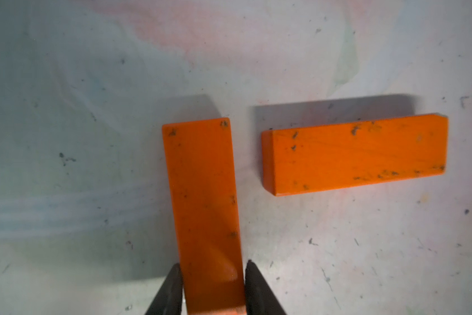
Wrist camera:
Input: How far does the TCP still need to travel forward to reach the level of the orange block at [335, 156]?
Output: 1.4 cm.
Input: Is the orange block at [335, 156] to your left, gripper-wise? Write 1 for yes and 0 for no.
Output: 0
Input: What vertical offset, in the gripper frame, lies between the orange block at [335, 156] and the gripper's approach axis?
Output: 5.0 cm up.
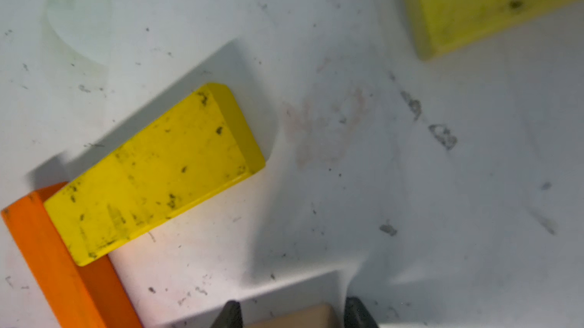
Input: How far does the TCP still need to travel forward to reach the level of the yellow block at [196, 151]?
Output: 1.2 cm.
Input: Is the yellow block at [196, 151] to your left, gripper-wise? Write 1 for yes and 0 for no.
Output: 1
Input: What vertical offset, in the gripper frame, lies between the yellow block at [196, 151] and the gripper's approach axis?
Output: 5.4 cm up.
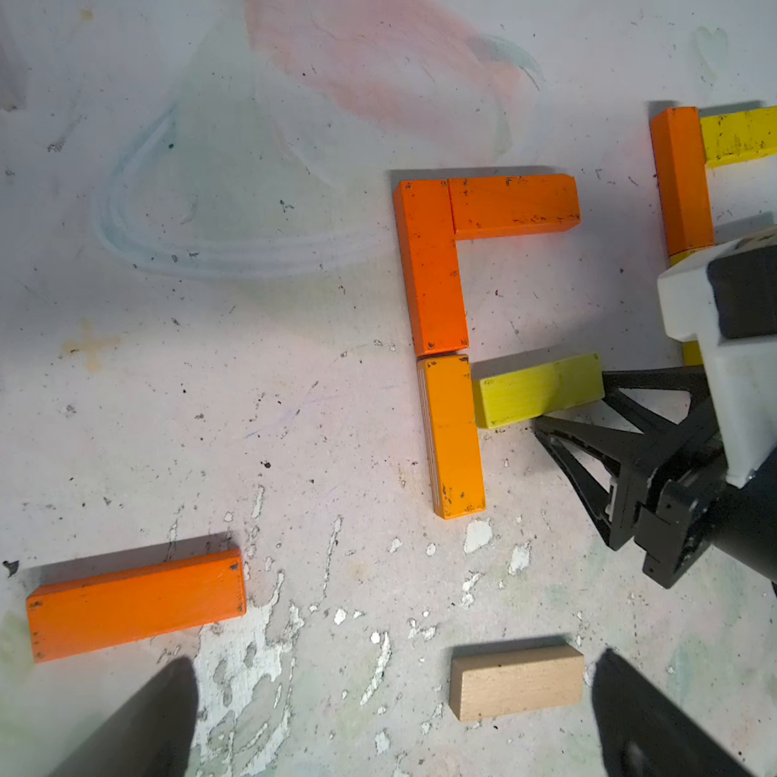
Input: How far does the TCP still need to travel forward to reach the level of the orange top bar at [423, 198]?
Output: 20.2 cm.
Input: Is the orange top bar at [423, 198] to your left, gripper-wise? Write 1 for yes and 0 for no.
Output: 0
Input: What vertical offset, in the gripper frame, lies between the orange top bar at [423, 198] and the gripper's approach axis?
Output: 8.0 cm up.
